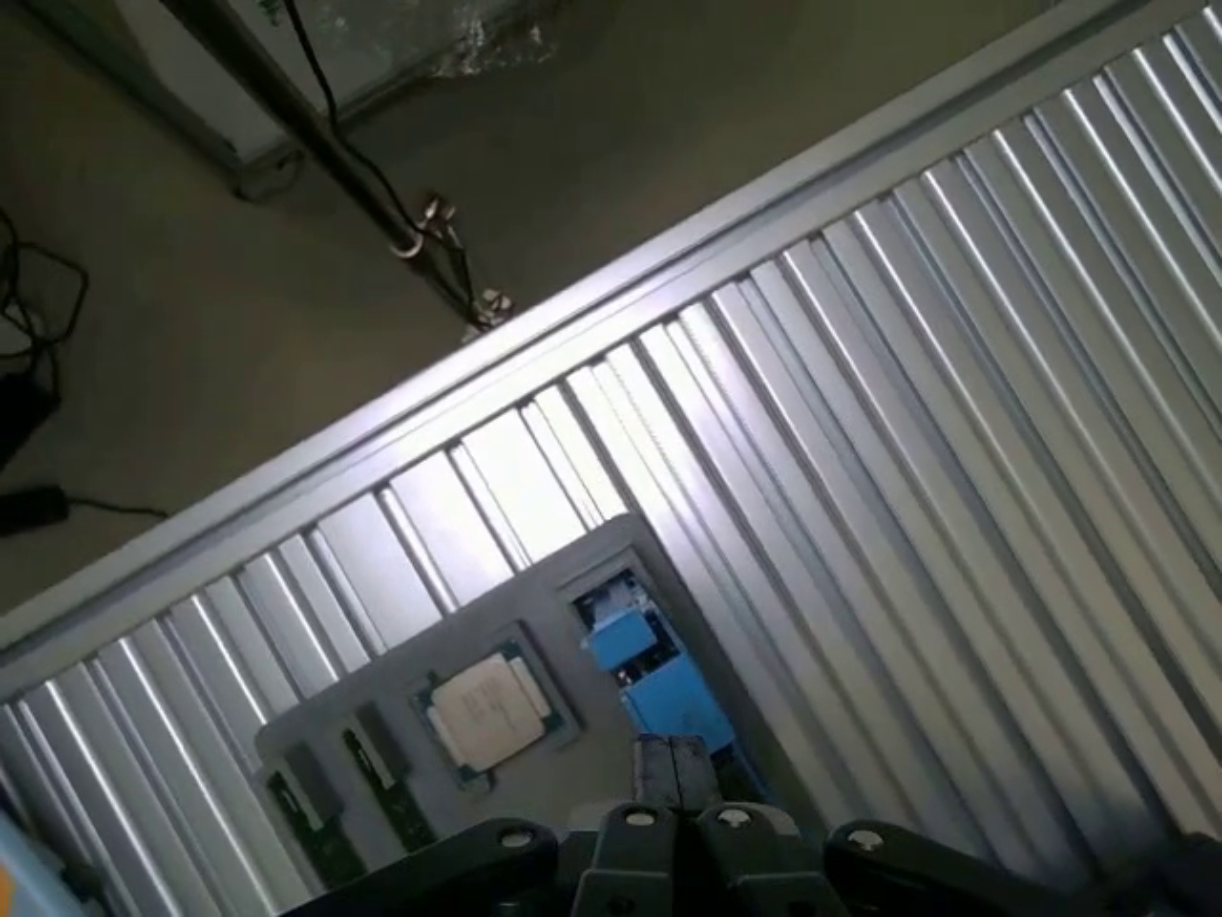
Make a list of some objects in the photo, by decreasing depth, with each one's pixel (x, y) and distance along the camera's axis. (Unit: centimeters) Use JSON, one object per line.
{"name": "black cable", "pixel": [293, 167], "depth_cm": 120.8}
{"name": "gray foam tray", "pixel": [571, 774], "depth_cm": 33.6}
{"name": "green RAM module", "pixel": [325, 845], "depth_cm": 32.2}
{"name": "green RAM module", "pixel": [396, 801], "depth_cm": 32.2}
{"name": "blue electronic component", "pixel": [627, 635], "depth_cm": 19.0}
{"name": "blue electronic component", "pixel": [674, 700], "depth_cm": 18.9}

